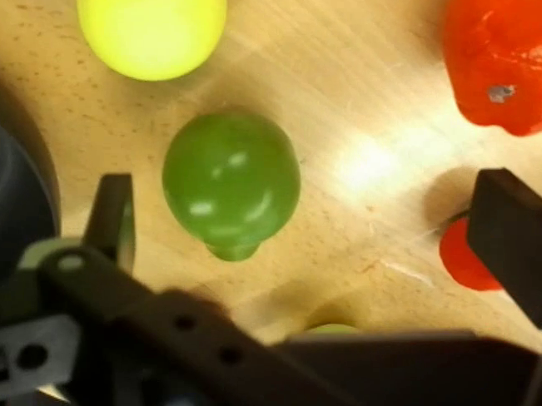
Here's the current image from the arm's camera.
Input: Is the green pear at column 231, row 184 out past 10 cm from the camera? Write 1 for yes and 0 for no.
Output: 1
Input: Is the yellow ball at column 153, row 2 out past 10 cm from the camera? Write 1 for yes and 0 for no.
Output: 1
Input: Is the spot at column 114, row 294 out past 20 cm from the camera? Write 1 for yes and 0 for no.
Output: 0
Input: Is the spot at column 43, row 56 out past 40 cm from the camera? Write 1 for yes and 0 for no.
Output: 0
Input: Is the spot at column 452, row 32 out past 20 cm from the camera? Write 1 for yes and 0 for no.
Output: 1
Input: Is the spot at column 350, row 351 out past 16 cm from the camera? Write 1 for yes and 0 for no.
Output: 0
